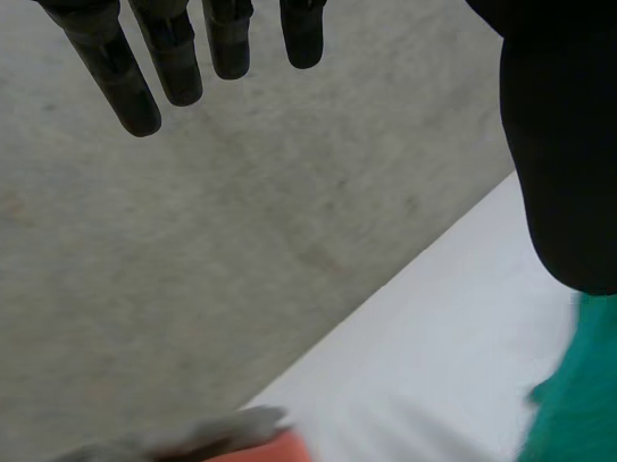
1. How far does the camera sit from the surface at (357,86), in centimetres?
The camera is 71 cm from the surface at (357,86).
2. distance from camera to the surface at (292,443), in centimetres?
I'd say 40 cm.
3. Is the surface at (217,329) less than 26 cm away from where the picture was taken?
No
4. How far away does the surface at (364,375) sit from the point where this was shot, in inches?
Its depth is about 19 in.
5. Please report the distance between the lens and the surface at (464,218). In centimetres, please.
72 cm.
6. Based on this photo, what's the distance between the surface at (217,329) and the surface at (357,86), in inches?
Around 17 in.
